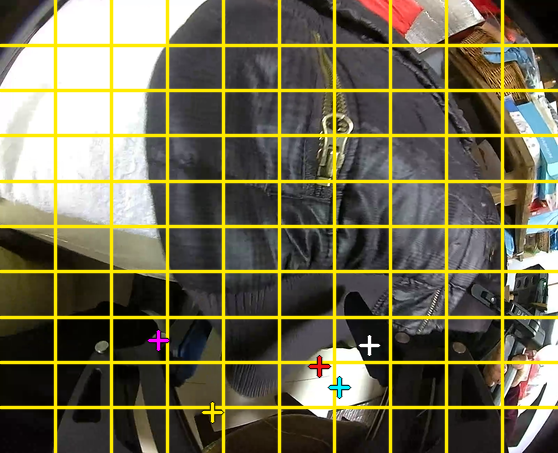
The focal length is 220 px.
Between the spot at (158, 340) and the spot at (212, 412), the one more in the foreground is the spot at (158, 340).
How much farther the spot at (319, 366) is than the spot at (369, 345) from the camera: 61.6 centimeters.
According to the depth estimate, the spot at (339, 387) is 72.6 centimeters from the camera.
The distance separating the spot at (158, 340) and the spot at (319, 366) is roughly 77.8 centimeters.
